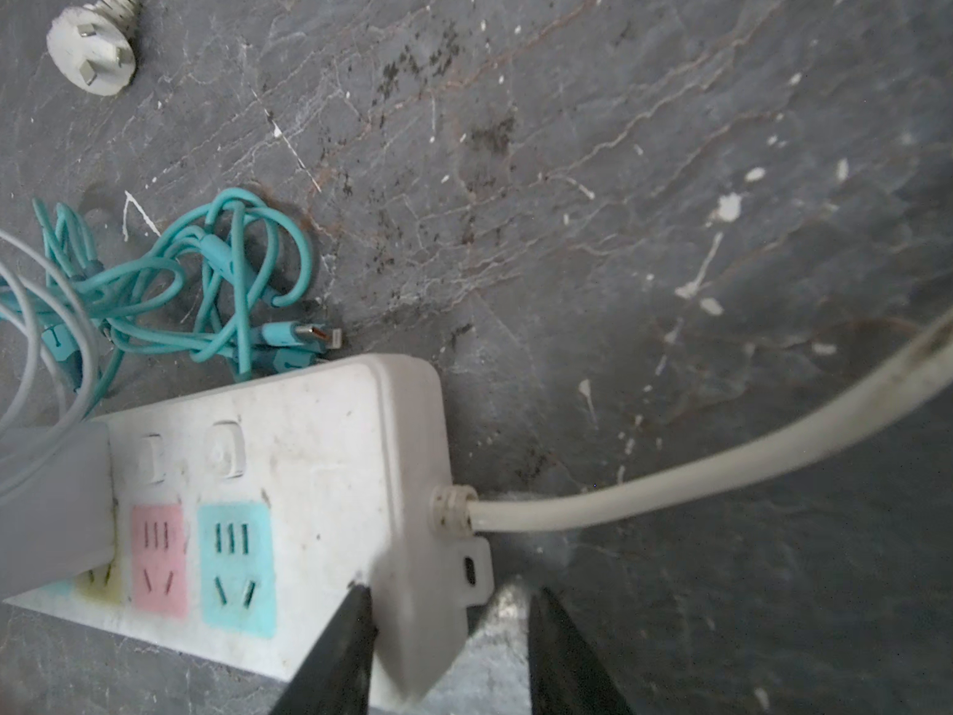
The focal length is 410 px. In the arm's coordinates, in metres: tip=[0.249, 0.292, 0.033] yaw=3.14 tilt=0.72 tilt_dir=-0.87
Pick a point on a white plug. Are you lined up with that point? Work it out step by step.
White plug: at (4, 511)
Going straight down, the gripper lands at: (476, 578)
Offset right in the picture ≈ -0.141 m
Offset up in the picture ≈ 0.010 m
Picture right, in the arm's axes = (cos(yaw), sin(yaw)) = (cos(3.14), sin(3.14)) = (-1.000, 0.002)
Picture up, in the arm's axes = (-sin(yaw), cos(yaw)) = (-0.002, -1.000)
Move = offset right × picture right + offset up × picture up = -0.141 × (-1.000, 0.002) + 0.010 × (-0.002, -1.000) = (0.141, -0.010) m
Target = tip + move = (0.249, 0.292) + (0.141, -0.010) = (0.390, 0.282) m
Distance to move = √(0.141² + (-0.010)²) = 0.141 m
Lined up (within 0.02 m)? 0.141 ≥ 0.02, so no
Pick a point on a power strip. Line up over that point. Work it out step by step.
Power strip: at (304, 460)
Going straight down, the gripper lands at: (476, 578)
Offset right in the picture ≈ -0.038 m
Offset up in the picture ≈ 0.029 m
Picture right, in the arm's axes = (cos(yaw), sin(yaw)) = (cos(3.14), sin(3.14)) = (-1.000, 0.002)
Picture up, in the arm's axes = (-sin(yaw), cos(yaw)) = (-0.002, -1.000)
Move = offset right × picture right + offset up × picture up = -0.038 × (-1.000, 0.002) + 0.029 × (-0.002, -1.000) = (0.038, -0.029) m
Target = tip + move = (0.249, 0.292) + (0.038, -0.029) = (0.287, 0.263) m
Distance to move = √(0.038² + (-0.029)²) = 0.048 m
Lined up to begin with (within 0.02 m)? 0.048 ≥ 0.02, so no
